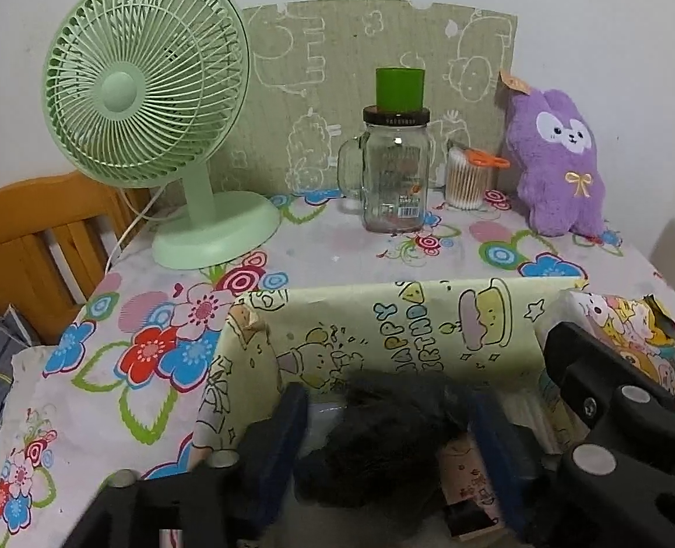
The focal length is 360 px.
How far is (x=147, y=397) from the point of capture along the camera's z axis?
240mm

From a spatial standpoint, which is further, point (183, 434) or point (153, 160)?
point (153, 160)

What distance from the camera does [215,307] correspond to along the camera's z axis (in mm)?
322

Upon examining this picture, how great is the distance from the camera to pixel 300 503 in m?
0.17

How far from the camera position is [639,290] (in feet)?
0.97

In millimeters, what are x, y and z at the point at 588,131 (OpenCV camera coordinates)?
(335, -206, 377)

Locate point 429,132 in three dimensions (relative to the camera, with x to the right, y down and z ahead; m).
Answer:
(0.126, -0.205, 0.474)

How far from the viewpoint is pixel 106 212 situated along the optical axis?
19.30 inches

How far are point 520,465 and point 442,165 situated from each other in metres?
0.49

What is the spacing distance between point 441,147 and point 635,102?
1.219 feet

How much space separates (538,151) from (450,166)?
11.9 centimetres

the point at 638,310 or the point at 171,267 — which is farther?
the point at 171,267

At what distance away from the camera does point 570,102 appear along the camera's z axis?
1.296 feet

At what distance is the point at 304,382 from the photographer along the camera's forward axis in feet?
0.67

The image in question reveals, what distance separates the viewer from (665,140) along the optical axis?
0.42 m

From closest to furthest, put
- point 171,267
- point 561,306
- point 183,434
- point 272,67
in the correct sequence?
point 561,306 < point 183,434 < point 171,267 < point 272,67

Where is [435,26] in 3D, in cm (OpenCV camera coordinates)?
(11.5, -33.4, 38.2)

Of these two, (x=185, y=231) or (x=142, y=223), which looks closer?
(x=185, y=231)

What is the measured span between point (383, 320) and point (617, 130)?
579 millimetres

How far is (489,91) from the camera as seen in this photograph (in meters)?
0.43

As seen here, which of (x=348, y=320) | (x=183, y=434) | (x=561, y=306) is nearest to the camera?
(x=561, y=306)

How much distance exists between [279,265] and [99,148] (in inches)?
8.67

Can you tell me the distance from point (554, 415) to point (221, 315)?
0.909 ft
